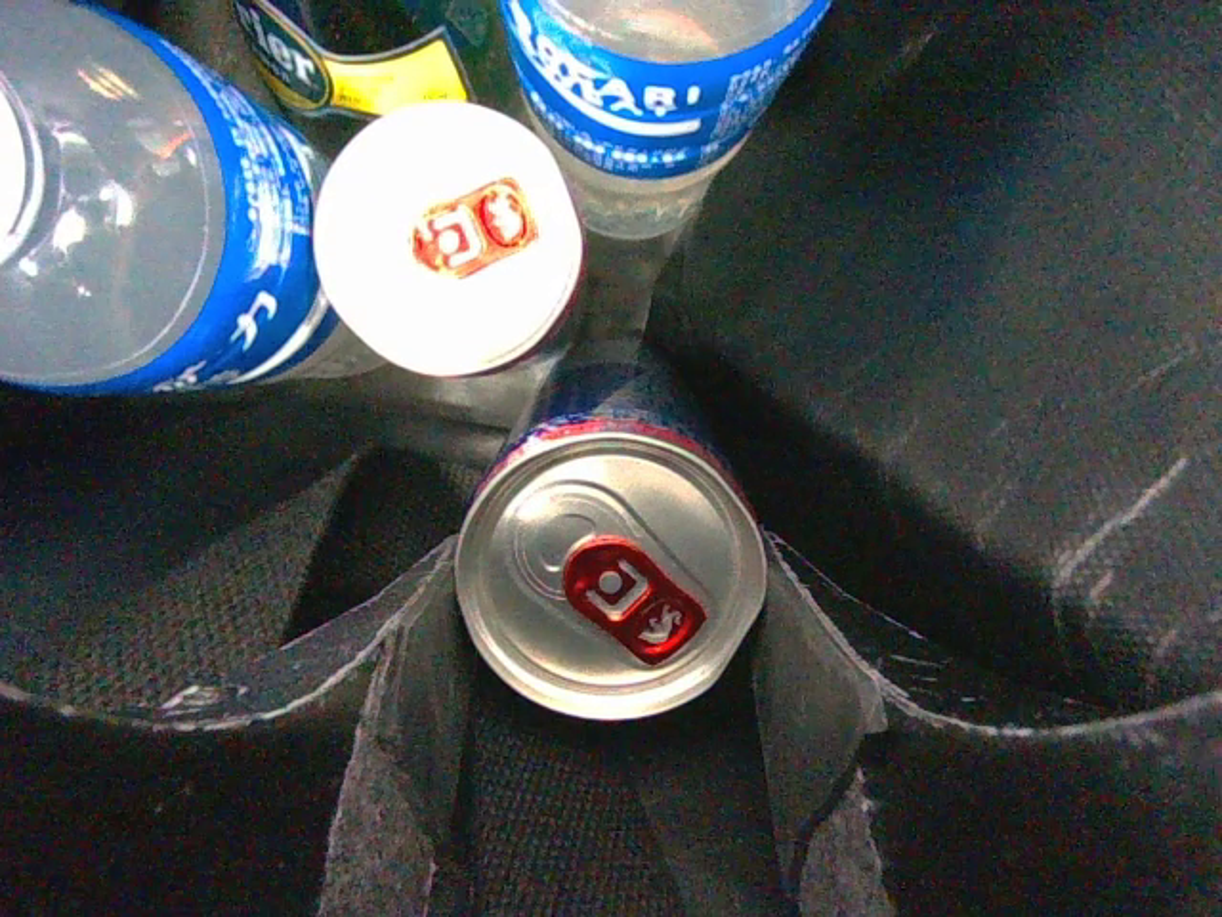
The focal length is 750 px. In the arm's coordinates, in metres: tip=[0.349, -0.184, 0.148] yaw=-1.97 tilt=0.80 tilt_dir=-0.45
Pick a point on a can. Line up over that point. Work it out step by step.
Can: pixel (608, 564)
Where the gripper would land: (613, 554)
Error right in the image ≈ -0.002 m
Error up in the image ≈ 0.004 m
Image right, in the arm's axes = (cos(yaw), sin(yaw)) = (cos(-1.97), sin(-1.97)) = (-0.389, -0.921)
Image up, in the arm's axes = (-sin(yaw), cos(yaw)) = (0.921, -0.389)
Move = error right * image right + error up * image up = -0.002 * (-0.389, -0.921) + 0.004 * (0.921, -0.389) = (0.004, 0.000) m
New position = tip + move = (0.349, -0.184) + (0.004, 0.000) = (0.353, -0.184) m
Length of the move = sqrt(0.004^2 + 0.000^2) = 0.004 m
Lined up before moving (within 0.02 m)? 0.004 < 0.02, so yes
